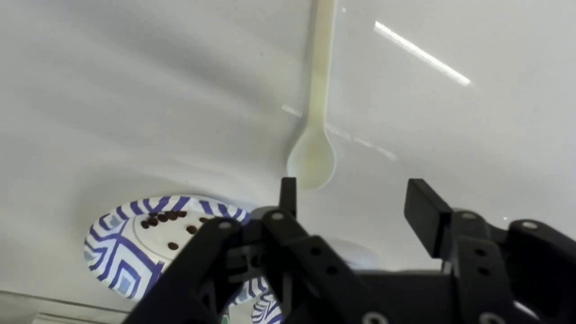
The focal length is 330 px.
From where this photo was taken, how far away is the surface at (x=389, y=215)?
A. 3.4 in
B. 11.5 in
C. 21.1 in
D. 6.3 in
B.
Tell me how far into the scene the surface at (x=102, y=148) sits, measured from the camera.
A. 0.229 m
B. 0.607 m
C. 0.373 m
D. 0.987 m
A.
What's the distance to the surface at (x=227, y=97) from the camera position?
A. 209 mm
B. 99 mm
A.
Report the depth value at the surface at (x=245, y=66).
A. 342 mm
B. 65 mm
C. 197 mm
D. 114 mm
C.
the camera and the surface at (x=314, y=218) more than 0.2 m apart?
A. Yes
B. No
A.
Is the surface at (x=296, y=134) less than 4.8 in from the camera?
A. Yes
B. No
B.
